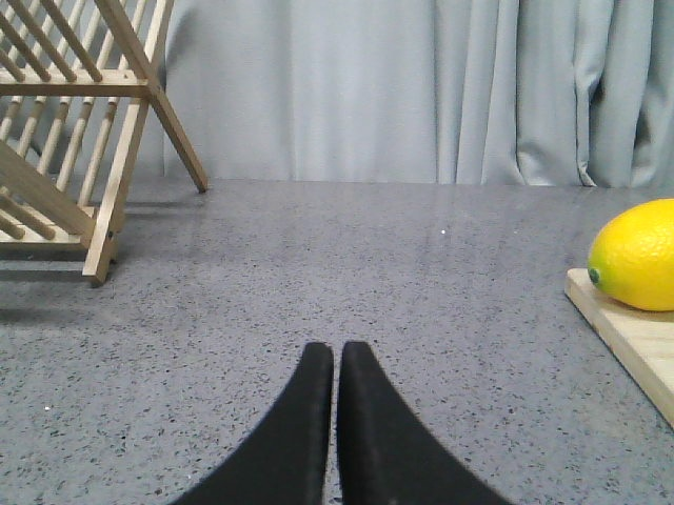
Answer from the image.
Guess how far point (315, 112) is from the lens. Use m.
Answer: 0.693 m
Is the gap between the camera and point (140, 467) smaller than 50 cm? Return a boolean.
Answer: True
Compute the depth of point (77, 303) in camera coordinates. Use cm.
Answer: 36.9 cm
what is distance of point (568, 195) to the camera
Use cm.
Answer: 64.7 cm
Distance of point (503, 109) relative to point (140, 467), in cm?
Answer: 58.4 cm
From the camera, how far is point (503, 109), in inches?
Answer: 26.0 in
